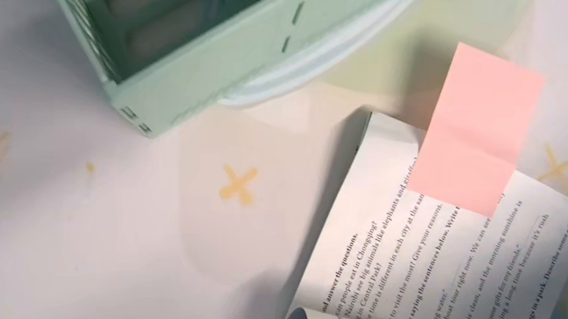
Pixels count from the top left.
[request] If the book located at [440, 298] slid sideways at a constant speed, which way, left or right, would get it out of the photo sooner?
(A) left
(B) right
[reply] (B)
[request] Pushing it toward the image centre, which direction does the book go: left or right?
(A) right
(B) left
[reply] (B)
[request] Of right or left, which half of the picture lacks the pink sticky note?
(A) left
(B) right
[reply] (A)
